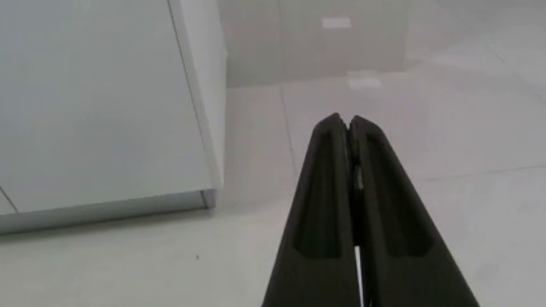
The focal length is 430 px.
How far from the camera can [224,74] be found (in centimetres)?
115.1

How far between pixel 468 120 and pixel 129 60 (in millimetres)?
862

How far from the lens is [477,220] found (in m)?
0.877

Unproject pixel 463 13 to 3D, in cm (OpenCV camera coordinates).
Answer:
(70.6, -51.8, 149.3)

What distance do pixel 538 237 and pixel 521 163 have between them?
21.9 cm

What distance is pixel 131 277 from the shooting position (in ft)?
2.812

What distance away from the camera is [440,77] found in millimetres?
1239

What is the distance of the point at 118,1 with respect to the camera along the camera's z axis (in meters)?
0.608

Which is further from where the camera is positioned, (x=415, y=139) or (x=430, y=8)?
(x=430, y=8)

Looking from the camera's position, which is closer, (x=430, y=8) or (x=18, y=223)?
(x=18, y=223)

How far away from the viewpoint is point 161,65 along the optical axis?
2.208 feet

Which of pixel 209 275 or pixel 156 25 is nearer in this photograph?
pixel 156 25

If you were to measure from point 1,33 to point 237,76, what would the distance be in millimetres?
760

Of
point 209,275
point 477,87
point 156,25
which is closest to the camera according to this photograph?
point 156,25

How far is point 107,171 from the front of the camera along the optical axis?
0.815 meters

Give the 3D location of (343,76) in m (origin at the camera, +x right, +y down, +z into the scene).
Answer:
(0.222, -0.239, 1.300)

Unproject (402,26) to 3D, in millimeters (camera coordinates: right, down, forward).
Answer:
(398, -388, 1259)

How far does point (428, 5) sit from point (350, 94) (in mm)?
628

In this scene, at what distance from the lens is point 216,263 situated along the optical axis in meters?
0.858

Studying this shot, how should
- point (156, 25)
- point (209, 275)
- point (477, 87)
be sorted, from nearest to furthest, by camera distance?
point (156, 25), point (209, 275), point (477, 87)

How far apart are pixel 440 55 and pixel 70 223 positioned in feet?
3.730

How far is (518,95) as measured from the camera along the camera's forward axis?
114.9cm

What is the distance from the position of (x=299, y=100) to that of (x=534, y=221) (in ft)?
2.215
